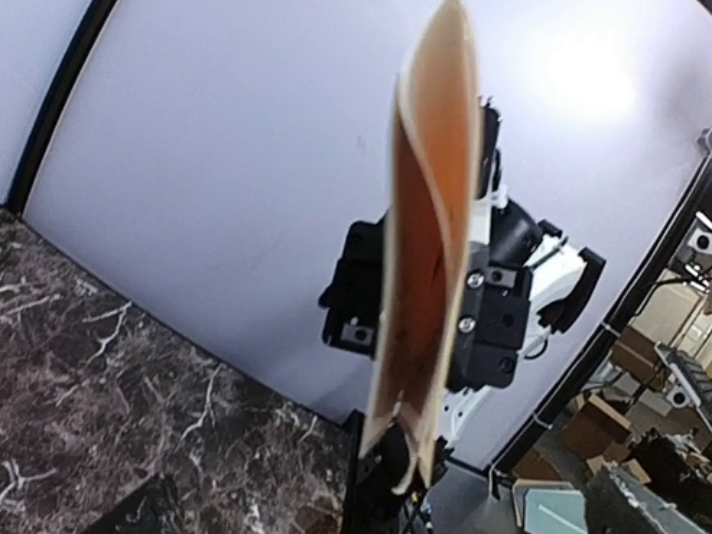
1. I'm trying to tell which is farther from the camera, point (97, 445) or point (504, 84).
Point (504, 84) is further away.
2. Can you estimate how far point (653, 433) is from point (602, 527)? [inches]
Somewhere around 156.3 inches.
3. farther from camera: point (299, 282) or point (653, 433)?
Point (653, 433).
